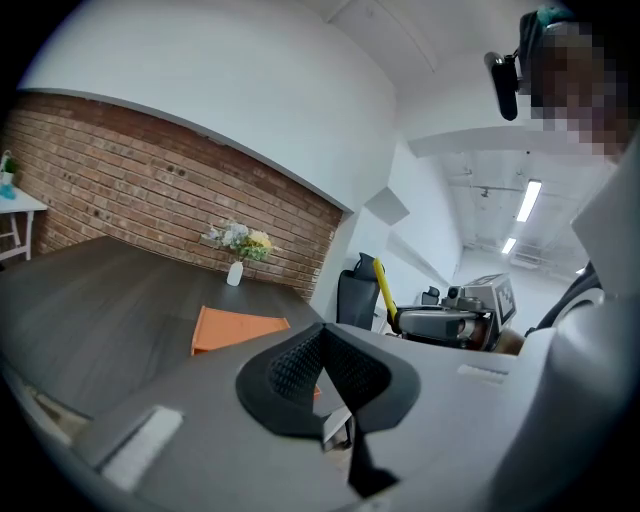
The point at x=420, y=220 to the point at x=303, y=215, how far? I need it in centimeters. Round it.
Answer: About 160 centimeters.
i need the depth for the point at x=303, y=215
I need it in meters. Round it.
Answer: Maybe 0.98 meters.
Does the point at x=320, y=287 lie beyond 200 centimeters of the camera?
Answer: nope
